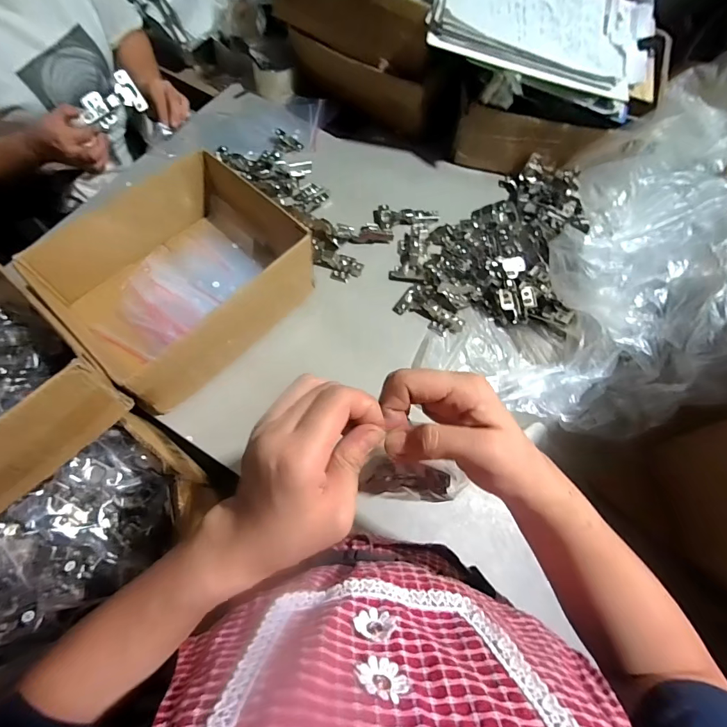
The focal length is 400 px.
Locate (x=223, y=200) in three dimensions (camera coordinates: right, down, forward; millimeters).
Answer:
(-239, -276, 655)

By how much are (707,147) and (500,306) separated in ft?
1.68

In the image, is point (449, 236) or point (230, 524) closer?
point (230, 524)

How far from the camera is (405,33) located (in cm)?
68.8

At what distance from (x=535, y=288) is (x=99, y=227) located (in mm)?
663

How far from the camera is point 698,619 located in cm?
56.6

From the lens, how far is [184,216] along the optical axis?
0.65m

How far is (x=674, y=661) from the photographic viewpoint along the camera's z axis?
1.004ft

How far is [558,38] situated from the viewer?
0.64 meters

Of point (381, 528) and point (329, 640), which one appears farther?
point (381, 528)

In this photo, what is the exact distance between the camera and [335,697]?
0.20 meters

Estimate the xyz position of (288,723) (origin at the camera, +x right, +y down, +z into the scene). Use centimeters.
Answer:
(-3.6, 16.9, 18.6)

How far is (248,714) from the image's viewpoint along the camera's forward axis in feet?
0.63

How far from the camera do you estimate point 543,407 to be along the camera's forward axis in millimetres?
557

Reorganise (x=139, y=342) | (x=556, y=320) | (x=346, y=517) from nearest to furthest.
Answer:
(x=346, y=517), (x=139, y=342), (x=556, y=320)

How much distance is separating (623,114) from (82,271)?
2.897 feet

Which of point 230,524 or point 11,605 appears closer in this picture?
point 230,524

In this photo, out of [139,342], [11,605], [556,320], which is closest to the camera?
[11,605]

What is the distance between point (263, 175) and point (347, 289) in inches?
10.79

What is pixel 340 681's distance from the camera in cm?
21.3

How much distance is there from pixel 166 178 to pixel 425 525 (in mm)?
630

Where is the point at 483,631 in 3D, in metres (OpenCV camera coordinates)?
(0.078, 0.175, 0.266)

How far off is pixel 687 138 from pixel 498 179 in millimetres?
321
